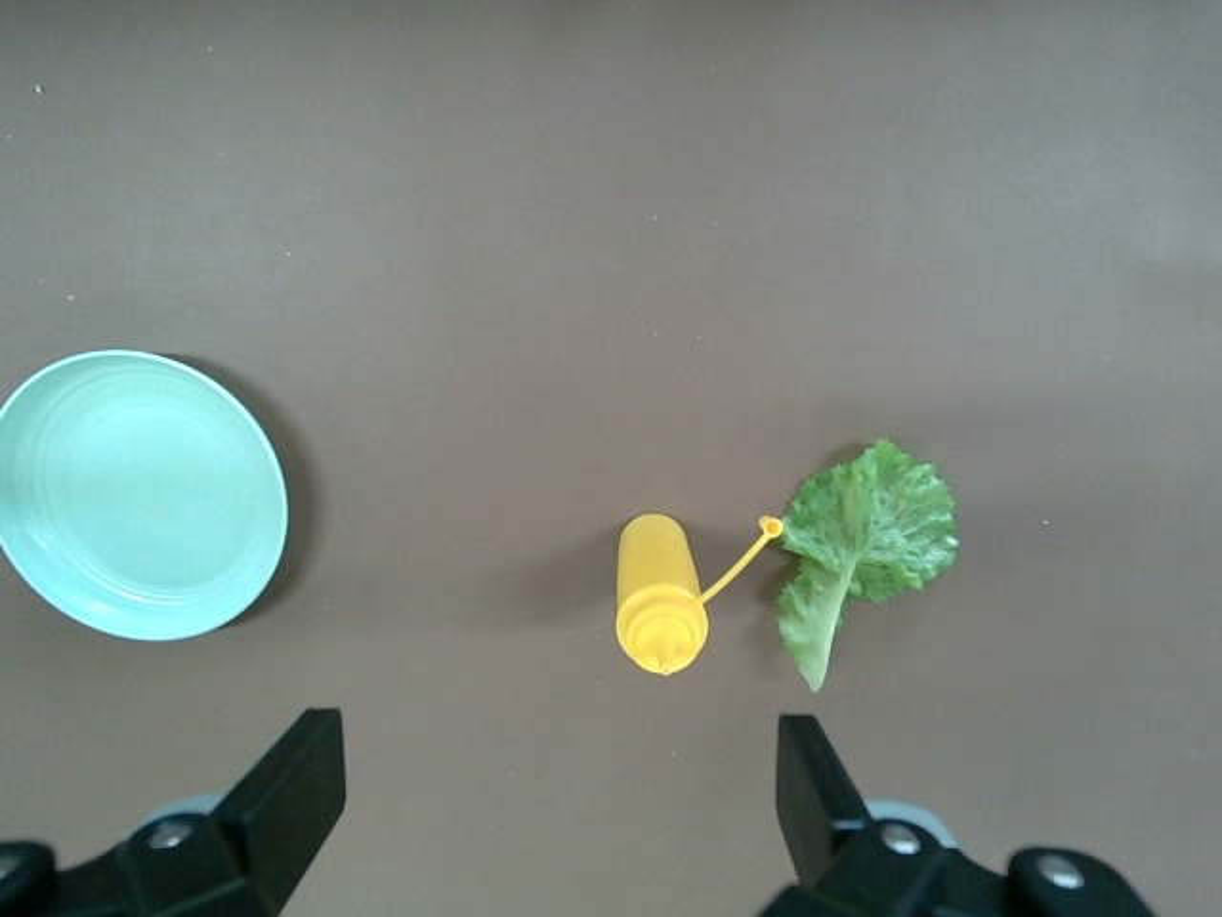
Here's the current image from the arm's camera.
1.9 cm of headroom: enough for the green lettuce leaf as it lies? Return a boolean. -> False
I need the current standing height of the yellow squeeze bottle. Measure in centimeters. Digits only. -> 15.7
